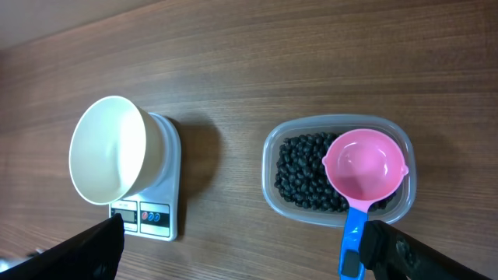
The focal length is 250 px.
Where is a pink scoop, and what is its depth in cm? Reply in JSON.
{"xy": [363, 159], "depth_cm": 27.7}
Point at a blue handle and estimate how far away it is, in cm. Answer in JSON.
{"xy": [348, 246], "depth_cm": 25.3}
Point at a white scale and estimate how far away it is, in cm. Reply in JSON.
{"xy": [148, 209], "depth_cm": 43.4}
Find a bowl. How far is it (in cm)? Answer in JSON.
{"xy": [336, 124], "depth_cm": 28.8}
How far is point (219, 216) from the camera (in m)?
0.403
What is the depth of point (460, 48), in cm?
30.9
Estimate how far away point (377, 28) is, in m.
0.352
